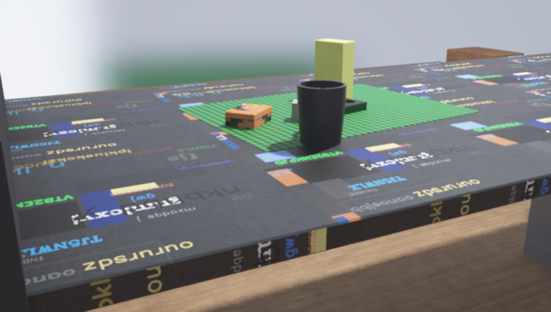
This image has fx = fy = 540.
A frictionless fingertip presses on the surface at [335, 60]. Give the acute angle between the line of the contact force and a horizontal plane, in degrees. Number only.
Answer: 0
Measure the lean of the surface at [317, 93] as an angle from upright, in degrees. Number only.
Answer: 1
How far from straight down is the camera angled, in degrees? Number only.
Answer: 72
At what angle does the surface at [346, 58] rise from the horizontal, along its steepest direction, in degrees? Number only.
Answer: 90
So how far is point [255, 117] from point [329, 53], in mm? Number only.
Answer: 264
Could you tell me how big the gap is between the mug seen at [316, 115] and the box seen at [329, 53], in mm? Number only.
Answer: 192
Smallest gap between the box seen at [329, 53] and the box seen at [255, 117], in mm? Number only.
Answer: 185
